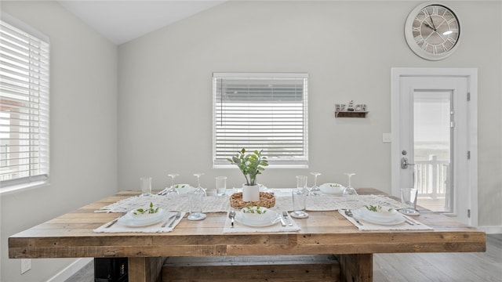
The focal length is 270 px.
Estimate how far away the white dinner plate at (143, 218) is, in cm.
133.9
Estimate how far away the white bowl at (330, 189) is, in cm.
201.8
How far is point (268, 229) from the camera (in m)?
1.29
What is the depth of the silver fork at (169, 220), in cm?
143.3
